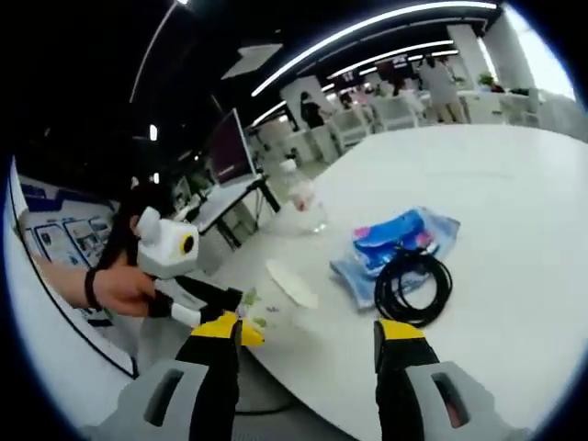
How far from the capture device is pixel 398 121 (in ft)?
6.890

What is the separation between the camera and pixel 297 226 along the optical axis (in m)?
0.539

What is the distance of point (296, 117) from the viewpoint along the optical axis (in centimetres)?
403.4

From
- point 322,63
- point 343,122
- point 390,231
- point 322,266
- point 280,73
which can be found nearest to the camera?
point 390,231

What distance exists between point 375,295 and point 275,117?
16.024 ft

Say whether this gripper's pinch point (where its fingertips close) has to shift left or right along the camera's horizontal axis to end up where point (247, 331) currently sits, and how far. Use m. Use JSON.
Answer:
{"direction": "left", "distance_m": 0.066}

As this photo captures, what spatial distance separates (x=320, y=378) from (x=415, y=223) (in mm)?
268

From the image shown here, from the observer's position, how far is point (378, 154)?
0.716 metres

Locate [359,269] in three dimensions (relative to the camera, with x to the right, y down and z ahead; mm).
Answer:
(91, 66, 293)

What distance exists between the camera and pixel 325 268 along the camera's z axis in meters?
0.356

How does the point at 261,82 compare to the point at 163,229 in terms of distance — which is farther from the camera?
the point at 261,82

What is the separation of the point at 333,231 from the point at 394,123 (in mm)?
2525

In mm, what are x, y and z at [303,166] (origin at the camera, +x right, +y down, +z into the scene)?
(33, -1279, 3935)

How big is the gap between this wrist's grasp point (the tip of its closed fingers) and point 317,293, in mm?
197

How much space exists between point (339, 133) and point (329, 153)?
632mm

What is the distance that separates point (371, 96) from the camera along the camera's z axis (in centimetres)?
252.3

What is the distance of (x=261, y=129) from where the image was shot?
4.346m

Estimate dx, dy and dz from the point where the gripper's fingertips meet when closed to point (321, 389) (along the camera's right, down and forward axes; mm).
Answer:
(12, 144, 51)

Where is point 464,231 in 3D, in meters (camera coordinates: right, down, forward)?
(0.281, 0.005, 0.252)

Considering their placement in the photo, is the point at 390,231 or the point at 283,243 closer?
the point at 390,231

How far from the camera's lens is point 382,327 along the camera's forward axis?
86mm

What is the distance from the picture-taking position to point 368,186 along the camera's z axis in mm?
536

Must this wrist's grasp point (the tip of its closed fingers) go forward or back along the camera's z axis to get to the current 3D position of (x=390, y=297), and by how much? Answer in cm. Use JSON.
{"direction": "forward", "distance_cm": 10.3}

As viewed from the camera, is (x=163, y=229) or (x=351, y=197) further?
(x=351, y=197)

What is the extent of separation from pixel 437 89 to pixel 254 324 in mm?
3050

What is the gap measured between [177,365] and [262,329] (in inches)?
5.42

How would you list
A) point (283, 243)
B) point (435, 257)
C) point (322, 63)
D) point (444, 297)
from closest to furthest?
point (444, 297) → point (435, 257) → point (283, 243) → point (322, 63)
